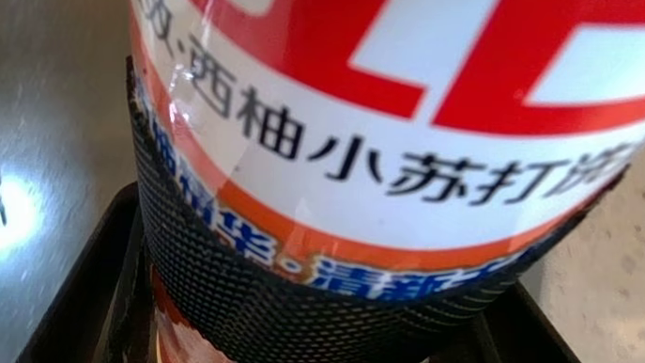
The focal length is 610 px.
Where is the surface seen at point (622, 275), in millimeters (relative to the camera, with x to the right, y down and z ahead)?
(85, 27, 189)

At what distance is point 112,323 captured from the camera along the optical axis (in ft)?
0.303

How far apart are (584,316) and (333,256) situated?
0.155 metres

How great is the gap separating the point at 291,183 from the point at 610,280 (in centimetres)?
15.9

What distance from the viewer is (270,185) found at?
6.1 centimetres

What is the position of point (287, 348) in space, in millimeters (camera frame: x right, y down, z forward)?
(-5, 23, 83)

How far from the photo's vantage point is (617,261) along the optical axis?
0.189 metres

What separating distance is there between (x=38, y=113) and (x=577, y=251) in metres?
0.443

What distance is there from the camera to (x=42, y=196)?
0.507m

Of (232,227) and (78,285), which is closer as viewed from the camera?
(232,227)

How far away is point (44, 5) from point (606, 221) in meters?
0.459

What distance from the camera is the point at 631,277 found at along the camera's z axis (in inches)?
7.41

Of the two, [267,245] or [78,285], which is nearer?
[267,245]

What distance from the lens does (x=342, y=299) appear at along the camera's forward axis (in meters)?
0.072

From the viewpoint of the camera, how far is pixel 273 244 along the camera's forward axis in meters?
0.067

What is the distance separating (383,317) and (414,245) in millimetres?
15

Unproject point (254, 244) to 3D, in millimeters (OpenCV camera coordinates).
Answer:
(-8, 7, 69)

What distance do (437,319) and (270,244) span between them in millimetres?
26

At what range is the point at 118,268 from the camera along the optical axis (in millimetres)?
106

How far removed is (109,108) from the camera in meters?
0.559
